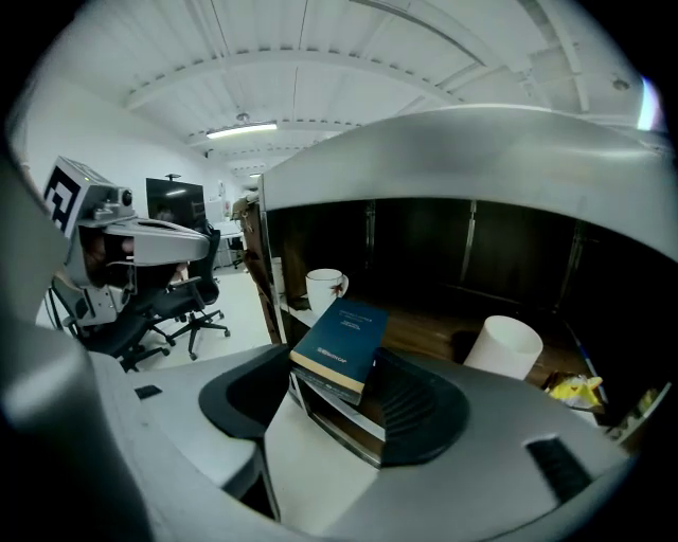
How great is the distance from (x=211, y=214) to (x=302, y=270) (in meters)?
3.715

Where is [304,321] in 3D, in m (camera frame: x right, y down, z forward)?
(-0.073, 0.118, 0.357)

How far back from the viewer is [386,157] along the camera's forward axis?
0.124 metres

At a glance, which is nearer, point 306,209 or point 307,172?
point 307,172

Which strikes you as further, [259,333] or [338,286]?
[259,333]

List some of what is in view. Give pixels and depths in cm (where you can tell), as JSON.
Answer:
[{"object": "white mug", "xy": [326, 288], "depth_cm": 30.1}, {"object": "white cup", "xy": [506, 347]}, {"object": "dark blue book", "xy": [344, 344], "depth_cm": 9.8}]

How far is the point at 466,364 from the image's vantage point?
16.3 centimetres

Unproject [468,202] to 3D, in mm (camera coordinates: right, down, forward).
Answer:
(406, -208, 384)

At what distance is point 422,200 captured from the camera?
0.478 metres

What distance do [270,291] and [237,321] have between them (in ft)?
4.786

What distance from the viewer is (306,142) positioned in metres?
3.284

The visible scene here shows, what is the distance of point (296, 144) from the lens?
10.887 ft

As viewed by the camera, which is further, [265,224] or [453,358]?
[265,224]

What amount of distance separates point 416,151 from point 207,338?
1.840 meters

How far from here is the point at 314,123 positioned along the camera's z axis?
2479 millimetres

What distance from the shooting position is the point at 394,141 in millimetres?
114

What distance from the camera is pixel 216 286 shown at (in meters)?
1.258

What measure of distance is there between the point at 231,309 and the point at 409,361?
2083mm
